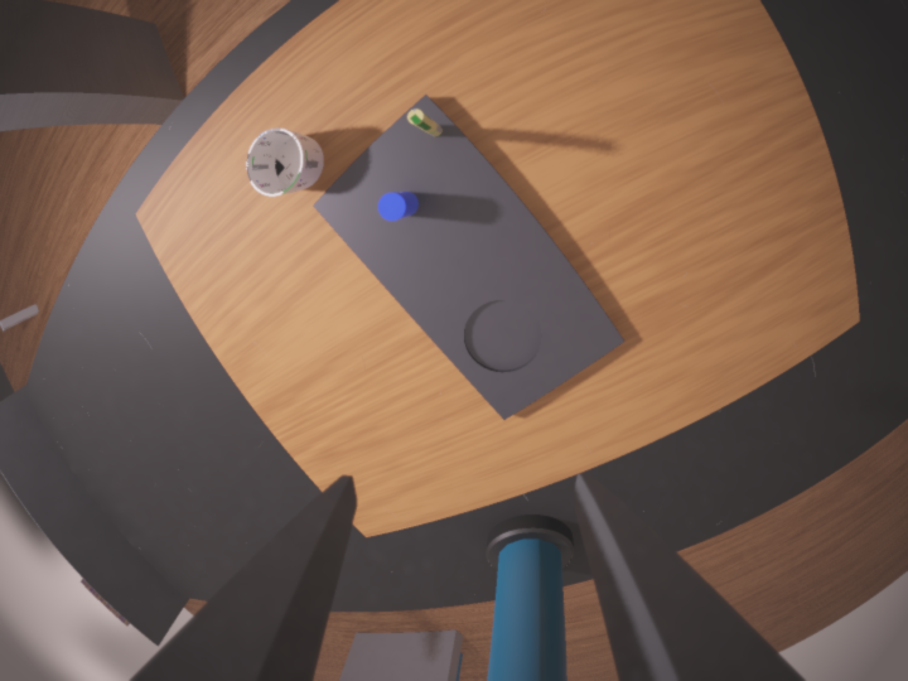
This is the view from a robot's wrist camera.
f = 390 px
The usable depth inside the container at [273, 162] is 3.1 cm.
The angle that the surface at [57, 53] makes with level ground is 90 deg.
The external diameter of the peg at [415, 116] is 0.8 cm.
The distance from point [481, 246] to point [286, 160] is 15.6 cm.
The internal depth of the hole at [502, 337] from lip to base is 0.3 cm.
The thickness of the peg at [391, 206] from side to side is 1.6 cm.
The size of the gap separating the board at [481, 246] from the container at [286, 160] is 1.3 cm.
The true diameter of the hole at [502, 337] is 5.4 cm.
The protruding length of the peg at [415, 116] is 5.5 cm.
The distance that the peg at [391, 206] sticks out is 3.2 cm.
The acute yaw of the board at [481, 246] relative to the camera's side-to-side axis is 49 deg.
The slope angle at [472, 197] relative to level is 0 deg.
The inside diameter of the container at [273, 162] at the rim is 4.3 cm.
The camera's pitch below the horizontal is 66 deg.
